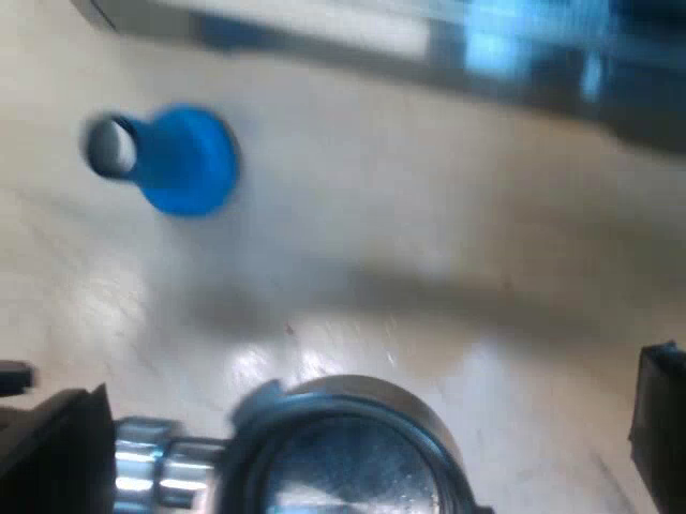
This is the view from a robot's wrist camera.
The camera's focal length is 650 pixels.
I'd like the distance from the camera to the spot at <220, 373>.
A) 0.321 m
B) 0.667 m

A)

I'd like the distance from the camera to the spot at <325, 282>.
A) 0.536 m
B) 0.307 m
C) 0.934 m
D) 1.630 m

B)

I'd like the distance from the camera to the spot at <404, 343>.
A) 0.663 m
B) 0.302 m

B)

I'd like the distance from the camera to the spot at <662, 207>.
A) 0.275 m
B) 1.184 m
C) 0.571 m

A)

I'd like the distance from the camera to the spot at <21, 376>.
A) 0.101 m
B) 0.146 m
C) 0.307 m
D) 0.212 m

D)

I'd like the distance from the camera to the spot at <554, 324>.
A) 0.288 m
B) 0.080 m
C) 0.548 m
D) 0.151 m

A)

